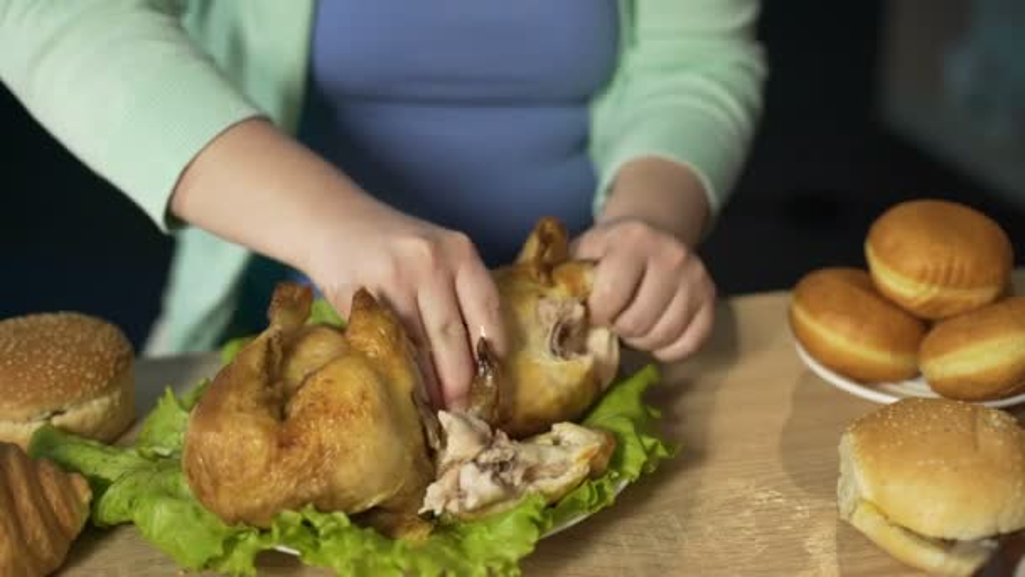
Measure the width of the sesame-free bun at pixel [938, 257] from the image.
That'd be about 0.10 meters.
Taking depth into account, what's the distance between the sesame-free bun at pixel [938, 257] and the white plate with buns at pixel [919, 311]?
Around 0.04 meters.
